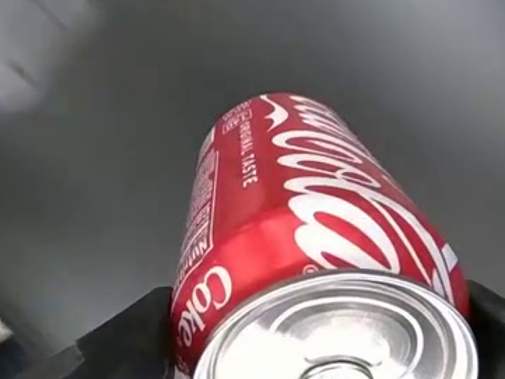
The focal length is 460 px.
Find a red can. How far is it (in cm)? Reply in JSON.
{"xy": [318, 306], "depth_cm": 8.0}
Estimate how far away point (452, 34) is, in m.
0.23
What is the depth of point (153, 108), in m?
0.27
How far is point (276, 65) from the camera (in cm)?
25.2
